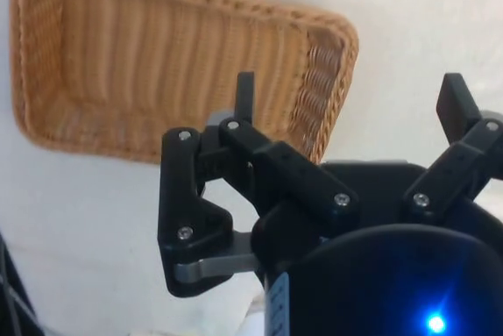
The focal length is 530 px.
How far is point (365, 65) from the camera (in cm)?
56.3
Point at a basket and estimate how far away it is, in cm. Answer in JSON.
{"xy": [167, 68], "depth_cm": 53.6}
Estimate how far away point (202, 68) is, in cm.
53.9
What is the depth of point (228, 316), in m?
0.818
